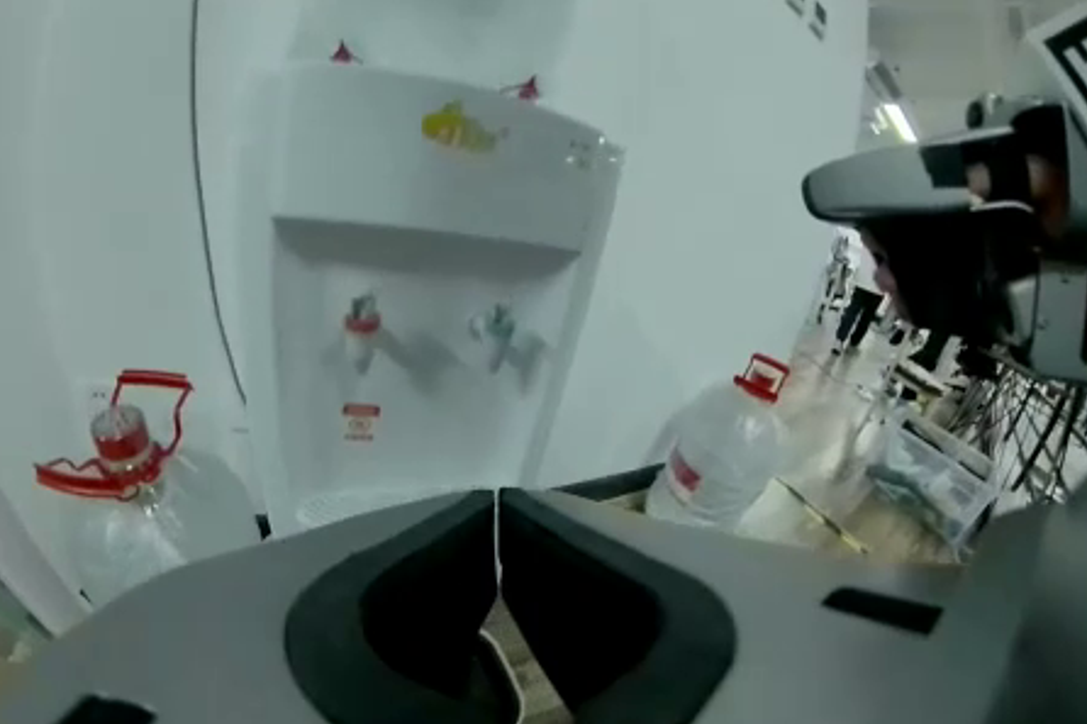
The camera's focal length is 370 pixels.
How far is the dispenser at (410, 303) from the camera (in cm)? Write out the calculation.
True size ≈ 27.1 cm
Edges: (257, 297), (584, 311)
Size in pixels = √((584 - 257)² + (311 - 297)²) = 327 px
Depth = focal length · true size / size in pixels = 370 · 27.1 / 327 = 30.7 cm
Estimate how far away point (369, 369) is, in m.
0.31
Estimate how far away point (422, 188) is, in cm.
23.9
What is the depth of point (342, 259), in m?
0.25
